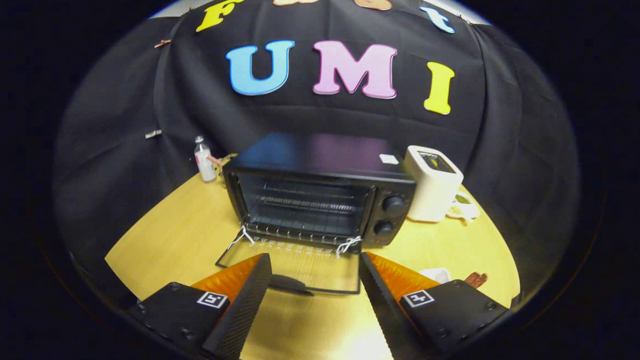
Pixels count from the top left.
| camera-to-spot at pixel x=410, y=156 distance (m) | 0.470 |
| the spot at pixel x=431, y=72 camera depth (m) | 0.572 |
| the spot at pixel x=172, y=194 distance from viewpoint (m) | 0.503 |
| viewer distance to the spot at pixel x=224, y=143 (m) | 0.788 |
